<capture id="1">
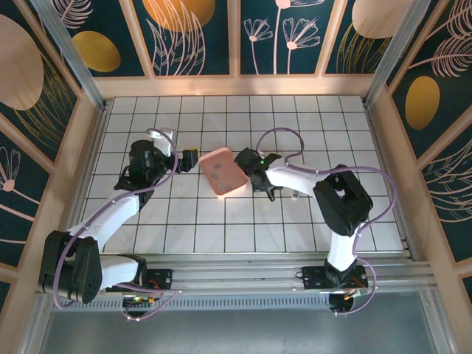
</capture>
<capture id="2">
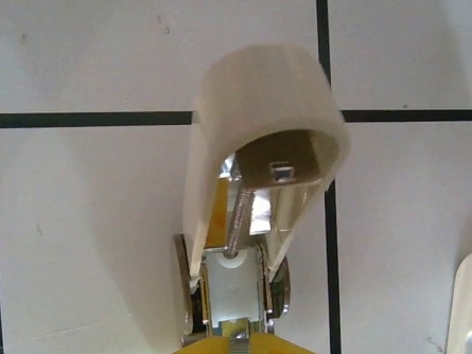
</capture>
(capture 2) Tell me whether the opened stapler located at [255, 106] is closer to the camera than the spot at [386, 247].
yes
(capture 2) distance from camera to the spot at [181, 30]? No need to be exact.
0.12 metres
